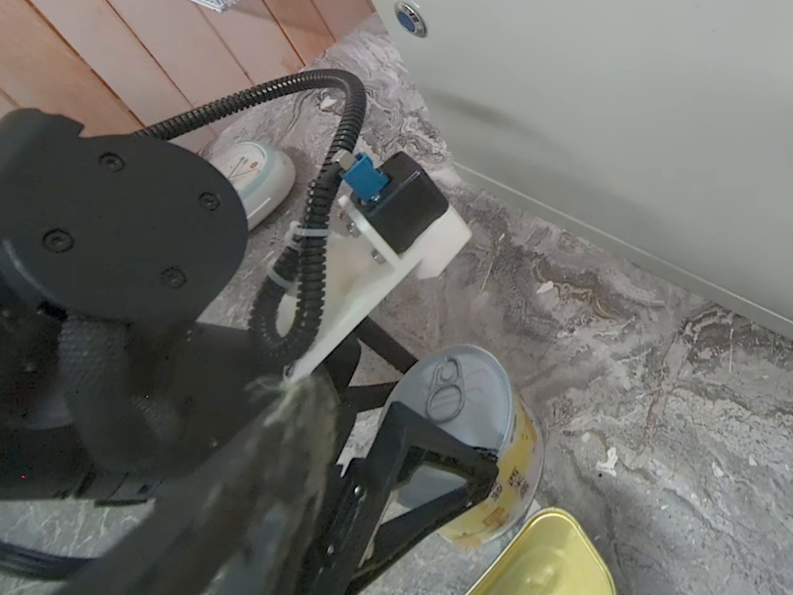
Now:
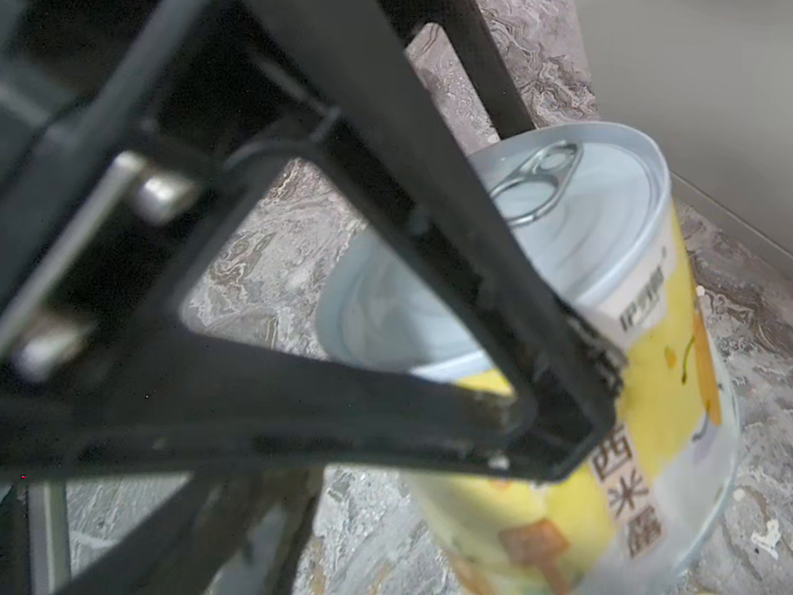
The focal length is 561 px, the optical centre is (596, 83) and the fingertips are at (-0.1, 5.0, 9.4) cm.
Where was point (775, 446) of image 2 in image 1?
[612, 391]
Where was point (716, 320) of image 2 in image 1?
[563, 305]
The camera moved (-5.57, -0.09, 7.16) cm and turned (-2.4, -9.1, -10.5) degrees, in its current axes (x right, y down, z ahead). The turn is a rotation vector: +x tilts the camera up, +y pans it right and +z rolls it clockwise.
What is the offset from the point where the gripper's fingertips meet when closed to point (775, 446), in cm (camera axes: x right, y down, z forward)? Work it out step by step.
In image 1: (612, 391)
Lens distortion: small
Corrected for the turn = (612, 391) rotated by (2.4, 9.1, 10.5) degrees = (646, 370)
Shift in x = 646 − 775 = -129 px
Pixels from centre = 646 − 596 = 50 px
Depth = (focal length × move right − pixels from centre × move ahead) ÷ shift = (561 × (-5.57) − 50 × 7.16) ÷ (-129) = (-3124.77 − 358) ÷ (-129) = -3482.77 ÷ (-129) = 27.0 cm
Right of the camera ≈ 8.7 cm
Down from the camera ≈ 16.4 cm
Offset = (right, down, depth) − fingertips = (8.7, 16.4, 27.0) − (-0.1, 5.0, 9.4) = (8.8, 11.4, 17.6) cm
Would closing now pinch that exact spot? no
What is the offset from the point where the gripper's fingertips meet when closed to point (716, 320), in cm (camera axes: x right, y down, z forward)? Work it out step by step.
In image 1: (563, 305)
Lens distortion: small
Corrected for the turn = (563, 305) rotated by (2.4, 9.1, 10.5) degrees = (614, 276)
Shift in x = 614 − 716 = -102 px
Pixels from centre = 614 − 596 = 18 px
Depth = (focal length × move right − pixels from centre × move ahead) ÷ shift = (561 × (-5.57) − 18 × 7.16) ÷ (-102) = (-3124.77 − 128.88) ÷ (-102) = -3253.65 ÷ (-102) = 31.9 cm
Right of the camera ≈ 6.9 cm
Down from the camera ≈ 12.7 cm
Offset = (right, down, depth) − fingertips = (6.9, 12.7, 31.9) − (-0.1, 5.0, 9.4) = (7.0, 7.7, 22.5) cm
Would closing now pinch that exact spot? no
